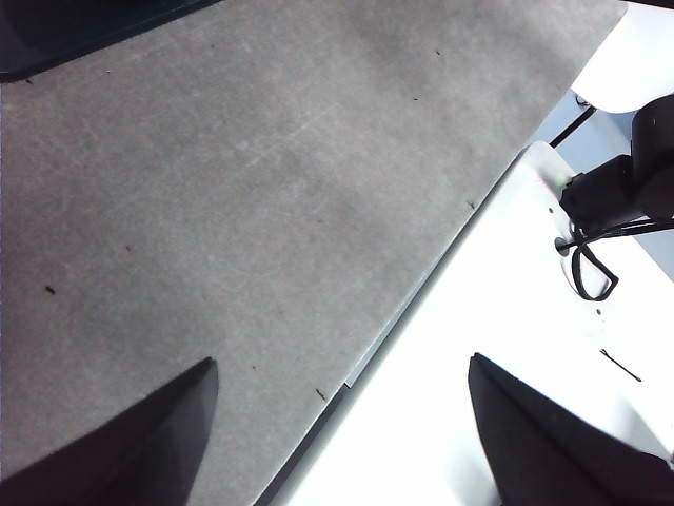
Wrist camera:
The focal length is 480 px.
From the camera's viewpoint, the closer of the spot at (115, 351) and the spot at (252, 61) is the spot at (115, 351).
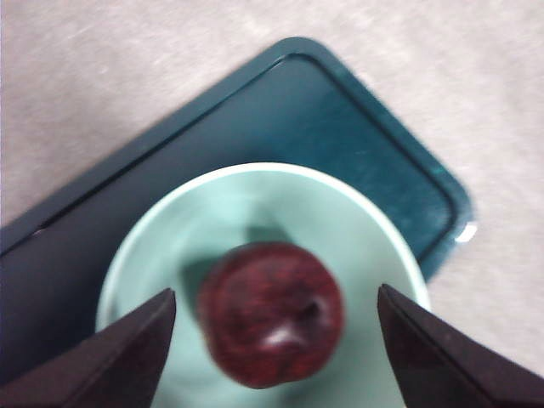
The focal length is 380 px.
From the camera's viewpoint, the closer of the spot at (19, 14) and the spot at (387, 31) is the spot at (19, 14).
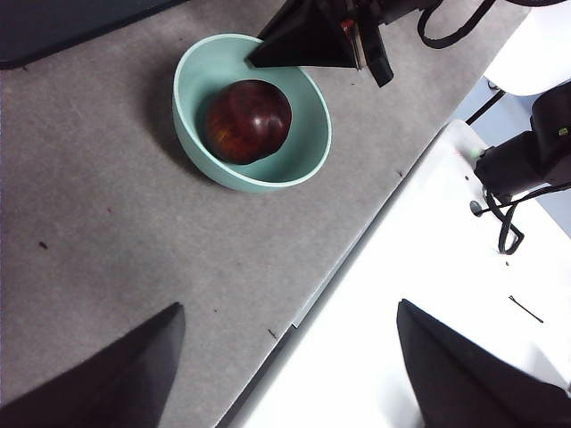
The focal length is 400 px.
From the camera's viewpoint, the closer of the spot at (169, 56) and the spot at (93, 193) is the spot at (93, 193).
